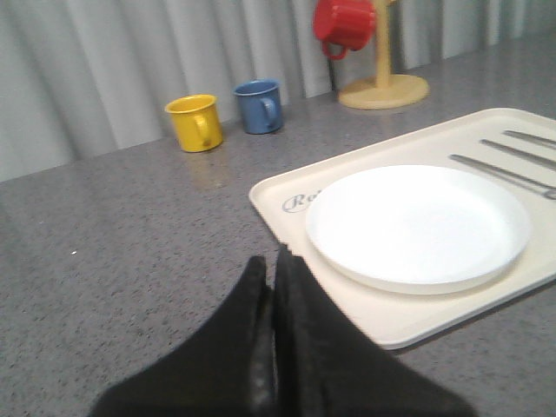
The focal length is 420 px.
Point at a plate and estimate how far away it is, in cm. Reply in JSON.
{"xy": [410, 229], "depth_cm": 38.6}
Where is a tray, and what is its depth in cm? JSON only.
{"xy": [396, 321], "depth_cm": 30.3}
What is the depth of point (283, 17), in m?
0.738
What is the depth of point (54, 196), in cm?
59.3
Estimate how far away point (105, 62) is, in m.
0.658
